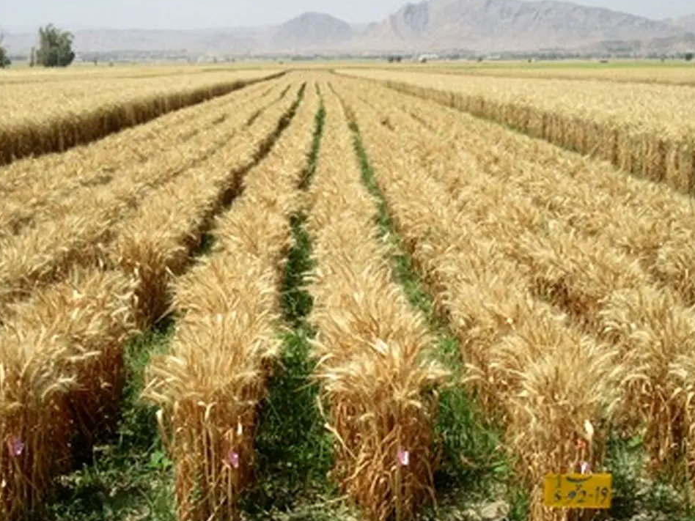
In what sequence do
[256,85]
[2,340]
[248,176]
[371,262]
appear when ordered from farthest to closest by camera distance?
1. [256,85]
2. [248,176]
3. [371,262]
4. [2,340]

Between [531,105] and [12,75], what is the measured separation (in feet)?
195

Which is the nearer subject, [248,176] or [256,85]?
[248,176]

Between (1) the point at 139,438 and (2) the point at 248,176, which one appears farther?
(2) the point at 248,176

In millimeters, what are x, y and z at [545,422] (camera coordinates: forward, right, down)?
(5414, 1199, 980)

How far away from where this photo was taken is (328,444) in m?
6.85

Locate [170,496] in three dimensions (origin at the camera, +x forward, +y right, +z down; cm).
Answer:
(612, -122, 163)

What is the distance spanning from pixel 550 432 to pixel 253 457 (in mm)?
2028

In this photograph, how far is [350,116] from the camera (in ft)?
128

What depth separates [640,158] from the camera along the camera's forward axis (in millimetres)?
22451

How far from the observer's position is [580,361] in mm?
5666

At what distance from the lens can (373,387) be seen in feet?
18.7

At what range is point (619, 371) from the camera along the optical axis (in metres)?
5.75

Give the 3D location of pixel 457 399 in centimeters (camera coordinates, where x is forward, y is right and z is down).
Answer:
(760, 93, 118)

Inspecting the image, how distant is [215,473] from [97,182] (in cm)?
1336

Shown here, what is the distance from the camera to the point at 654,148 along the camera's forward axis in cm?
2159

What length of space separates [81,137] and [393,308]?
24659 millimetres

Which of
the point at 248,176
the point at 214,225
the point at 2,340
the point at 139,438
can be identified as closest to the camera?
the point at 2,340

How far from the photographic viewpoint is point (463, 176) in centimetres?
1751

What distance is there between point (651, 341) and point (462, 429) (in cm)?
159

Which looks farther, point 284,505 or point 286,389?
point 286,389

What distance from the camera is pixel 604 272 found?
8.93m

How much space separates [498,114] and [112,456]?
33338 mm
